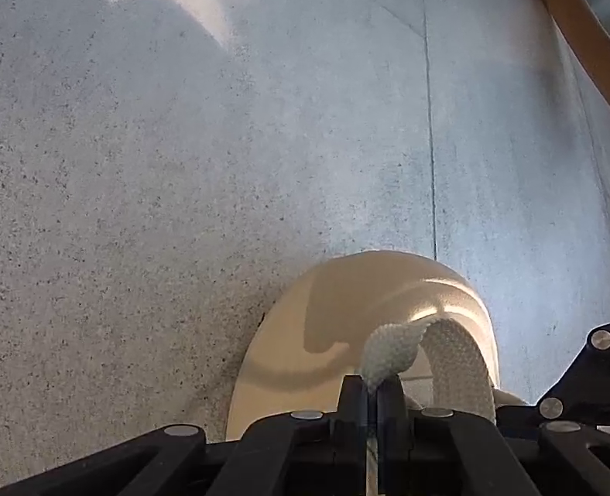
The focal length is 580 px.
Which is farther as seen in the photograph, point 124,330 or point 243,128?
point 243,128

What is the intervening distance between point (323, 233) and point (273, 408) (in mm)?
103

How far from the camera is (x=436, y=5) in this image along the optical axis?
17.20 inches

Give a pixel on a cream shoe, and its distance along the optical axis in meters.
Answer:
[334,325], 0.193 meters

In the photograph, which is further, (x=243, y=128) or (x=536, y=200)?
(x=536, y=200)

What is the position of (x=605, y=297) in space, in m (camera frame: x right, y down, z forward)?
(0.277, 0.046, 0.484)

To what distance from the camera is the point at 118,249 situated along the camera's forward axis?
0.655 ft

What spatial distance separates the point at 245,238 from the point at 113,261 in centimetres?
6.0

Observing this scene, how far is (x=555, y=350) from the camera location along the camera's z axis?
38.4cm

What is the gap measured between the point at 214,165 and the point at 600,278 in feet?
1.31

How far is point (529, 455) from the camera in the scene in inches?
3.63

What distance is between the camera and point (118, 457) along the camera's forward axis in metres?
0.09

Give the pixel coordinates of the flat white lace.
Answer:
[403, 344]

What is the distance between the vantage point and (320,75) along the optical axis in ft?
1.00

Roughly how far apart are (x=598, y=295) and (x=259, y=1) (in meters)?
0.38

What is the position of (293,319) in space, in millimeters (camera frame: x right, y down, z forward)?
(-4, 25, 200)

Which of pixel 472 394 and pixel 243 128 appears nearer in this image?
pixel 472 394

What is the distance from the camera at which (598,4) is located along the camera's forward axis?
0.75m

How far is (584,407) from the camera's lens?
15.1 cm
